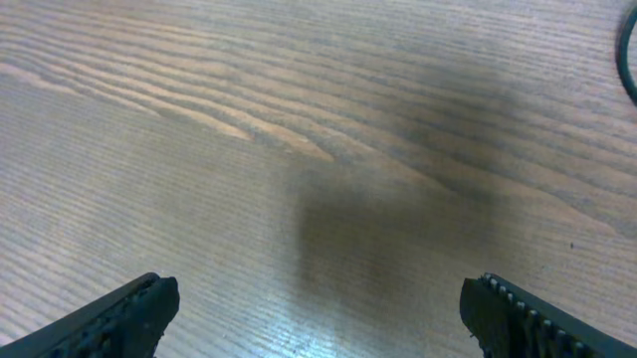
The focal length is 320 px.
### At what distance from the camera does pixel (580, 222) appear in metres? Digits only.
0.176

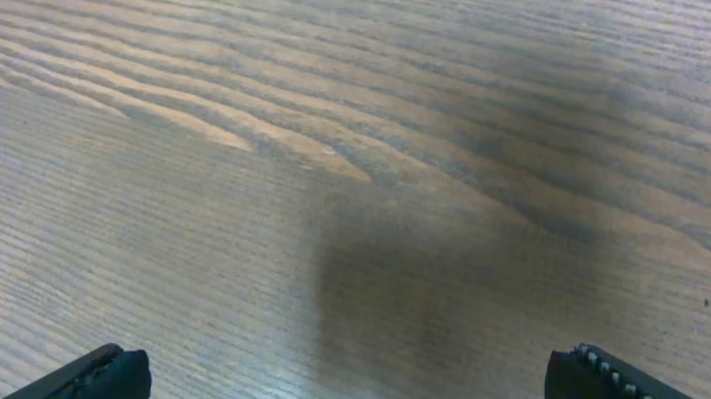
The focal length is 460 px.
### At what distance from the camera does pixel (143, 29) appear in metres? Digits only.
0.259

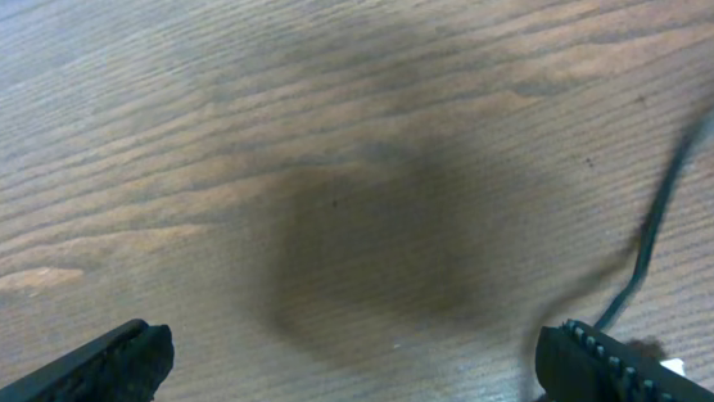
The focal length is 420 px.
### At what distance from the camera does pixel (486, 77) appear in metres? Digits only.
0.205

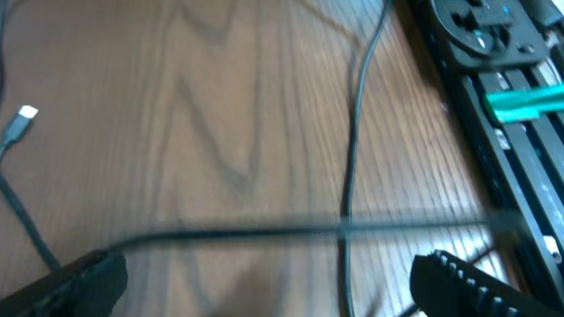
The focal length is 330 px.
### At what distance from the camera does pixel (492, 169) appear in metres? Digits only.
0.215

